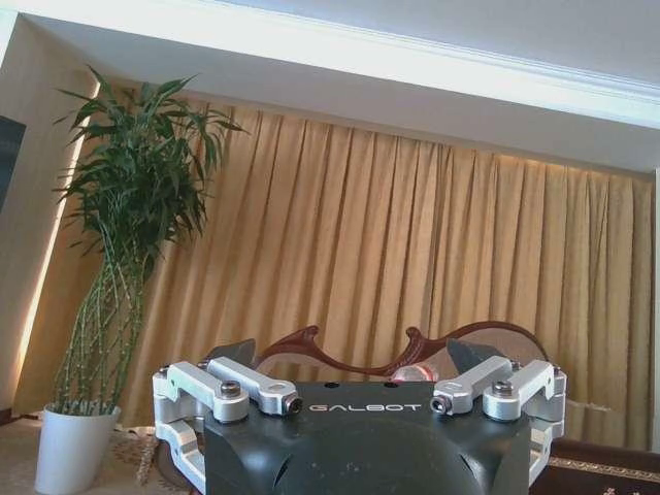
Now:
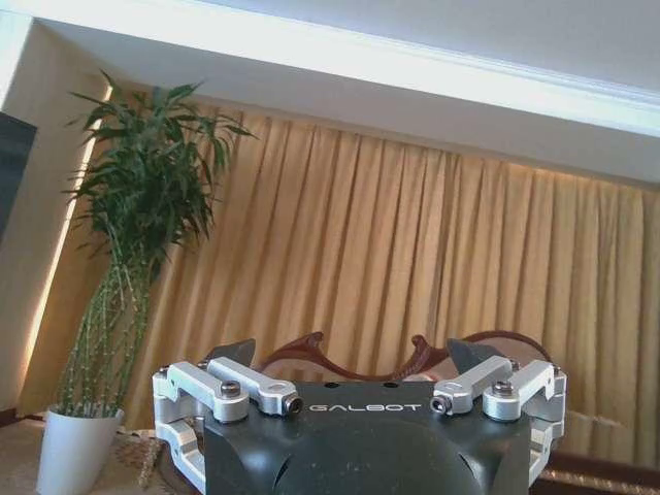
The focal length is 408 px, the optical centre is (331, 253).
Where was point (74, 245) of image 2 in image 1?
[66, 244]
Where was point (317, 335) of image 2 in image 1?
[312, 329]
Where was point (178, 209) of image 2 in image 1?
[171, 206]
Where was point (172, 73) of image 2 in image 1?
[161, 69]
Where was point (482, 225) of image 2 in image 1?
[474, 216]
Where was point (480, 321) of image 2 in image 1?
[473, 312]
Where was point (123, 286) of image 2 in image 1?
[116, 283]
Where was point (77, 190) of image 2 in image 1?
[68, 188]
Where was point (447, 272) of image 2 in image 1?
[440, 264]
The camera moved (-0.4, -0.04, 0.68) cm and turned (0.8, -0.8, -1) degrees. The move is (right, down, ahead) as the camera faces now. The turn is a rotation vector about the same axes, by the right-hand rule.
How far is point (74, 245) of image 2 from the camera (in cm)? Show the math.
In image 1: (66, 244)
Lens distortion: small
Corrected for the turn = (66, 244) rotated by (-0.8, 0.8, 1) degrees = (74, 245)
Parallax in x = 74 - 74 = 0 px, too small to triangulate
Depth by eye: about 270.3 cm
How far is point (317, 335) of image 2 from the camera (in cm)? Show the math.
In image 1: (312, 329)
Lens distortion: small
Corrected for the turn = (312, 329) rotated by (-0.8, 0.8, 1) degrees = (316, 335)
Parallax in x = 316 - 317 = -1 px, too small to triangulate
Depth by eye: about 219.1 cm
